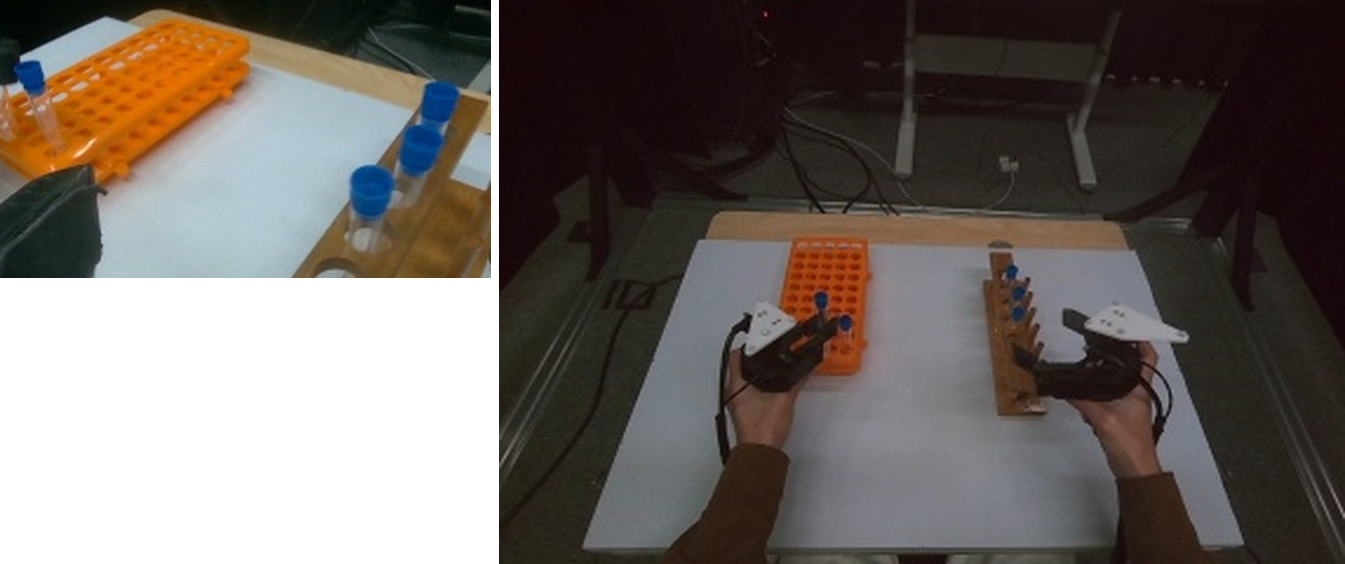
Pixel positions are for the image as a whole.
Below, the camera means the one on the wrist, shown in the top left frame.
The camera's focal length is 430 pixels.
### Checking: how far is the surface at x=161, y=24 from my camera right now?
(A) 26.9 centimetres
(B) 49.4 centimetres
(B)

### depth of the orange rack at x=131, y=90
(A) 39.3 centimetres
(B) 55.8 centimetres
(A)

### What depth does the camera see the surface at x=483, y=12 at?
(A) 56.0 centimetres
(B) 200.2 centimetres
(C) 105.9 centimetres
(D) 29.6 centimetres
(B)

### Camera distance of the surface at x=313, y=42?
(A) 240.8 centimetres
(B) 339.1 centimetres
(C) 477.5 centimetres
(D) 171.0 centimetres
(D)

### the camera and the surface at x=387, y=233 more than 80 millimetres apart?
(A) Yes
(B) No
(A)

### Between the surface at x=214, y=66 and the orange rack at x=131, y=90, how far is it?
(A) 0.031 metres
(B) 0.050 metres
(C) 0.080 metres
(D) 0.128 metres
(C)

